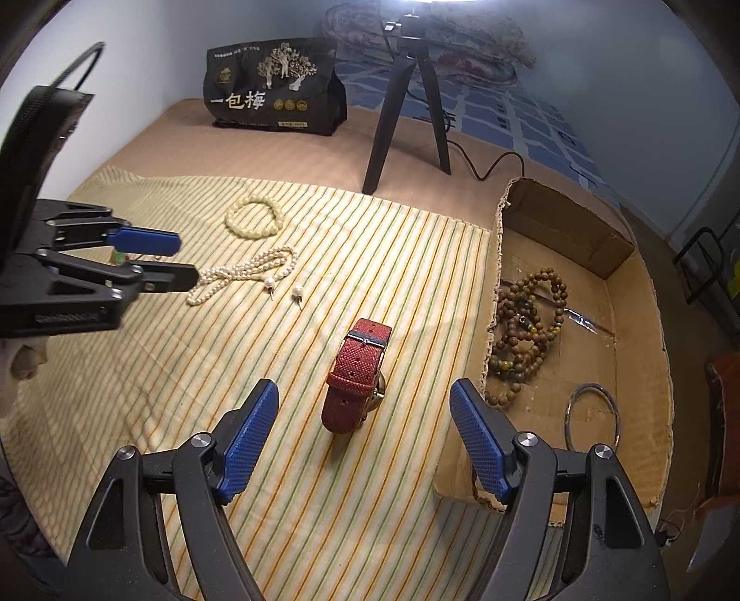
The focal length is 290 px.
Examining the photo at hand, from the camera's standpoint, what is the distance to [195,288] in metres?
0.197

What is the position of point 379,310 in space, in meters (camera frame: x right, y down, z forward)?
(0.011, 0.003, 0.198)

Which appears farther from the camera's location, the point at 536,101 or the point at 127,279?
the point at 536,101

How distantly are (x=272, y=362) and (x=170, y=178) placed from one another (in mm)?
291

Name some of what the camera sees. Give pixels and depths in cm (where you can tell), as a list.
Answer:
- red watch (356, 374): 12.2 cm
- box (643, 370)

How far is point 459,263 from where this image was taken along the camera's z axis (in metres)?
0.228

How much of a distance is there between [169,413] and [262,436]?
11.3 centimetres

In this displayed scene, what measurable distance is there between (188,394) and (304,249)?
0.468 feet

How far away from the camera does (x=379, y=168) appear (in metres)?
0.270

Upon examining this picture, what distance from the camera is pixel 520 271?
0.219 meters

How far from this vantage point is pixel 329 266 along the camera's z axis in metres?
0.216

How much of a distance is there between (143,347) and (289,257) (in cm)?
14.0

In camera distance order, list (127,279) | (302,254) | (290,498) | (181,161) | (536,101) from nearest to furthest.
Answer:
1. (127,279)
2. (290,498)
3. (302,254)
4. (181,161)
5. (536,101)

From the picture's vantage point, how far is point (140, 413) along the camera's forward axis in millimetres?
143

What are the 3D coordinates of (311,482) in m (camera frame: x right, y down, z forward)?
(-0.030, 0.100, 0.138)

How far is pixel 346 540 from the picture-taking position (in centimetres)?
12.1

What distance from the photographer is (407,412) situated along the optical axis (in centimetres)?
16.3

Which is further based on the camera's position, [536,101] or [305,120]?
[536,101]
